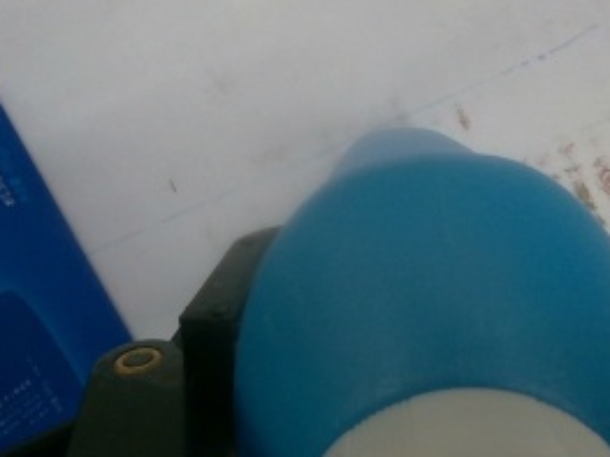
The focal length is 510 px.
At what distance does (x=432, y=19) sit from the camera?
0.20m

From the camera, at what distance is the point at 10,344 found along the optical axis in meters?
0.18

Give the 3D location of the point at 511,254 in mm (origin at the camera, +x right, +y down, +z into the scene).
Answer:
(27, 3, 63)

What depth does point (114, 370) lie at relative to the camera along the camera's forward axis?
0.07m

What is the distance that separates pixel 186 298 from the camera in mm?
234

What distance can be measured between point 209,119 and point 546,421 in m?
0.19

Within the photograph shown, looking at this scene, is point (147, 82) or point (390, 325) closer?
point (390, 325)

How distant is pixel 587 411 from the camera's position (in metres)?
0.06

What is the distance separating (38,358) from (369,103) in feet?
0.51

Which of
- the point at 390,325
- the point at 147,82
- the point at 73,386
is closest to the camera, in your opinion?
the point at 390,325

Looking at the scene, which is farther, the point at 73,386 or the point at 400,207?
the point at 73,386

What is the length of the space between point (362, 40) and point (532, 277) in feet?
0.55

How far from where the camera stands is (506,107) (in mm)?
209

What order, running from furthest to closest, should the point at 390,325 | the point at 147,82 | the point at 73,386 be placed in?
1. the point at 147,82
2. the point at 73,386
3. the point at 390,325

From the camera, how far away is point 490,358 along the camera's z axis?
58 millimetres

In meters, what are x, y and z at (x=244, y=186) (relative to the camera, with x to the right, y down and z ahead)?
(-0.025, -0.018, 0.222)

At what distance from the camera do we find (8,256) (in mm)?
194

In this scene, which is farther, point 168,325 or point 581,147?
point 168,325

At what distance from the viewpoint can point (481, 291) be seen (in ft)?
0.20

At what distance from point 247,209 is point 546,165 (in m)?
0.13

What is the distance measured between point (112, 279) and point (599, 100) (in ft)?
0.75

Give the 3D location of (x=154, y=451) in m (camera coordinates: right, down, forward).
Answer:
(-0.016, 0.025, 0.057)

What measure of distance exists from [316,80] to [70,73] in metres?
0.10
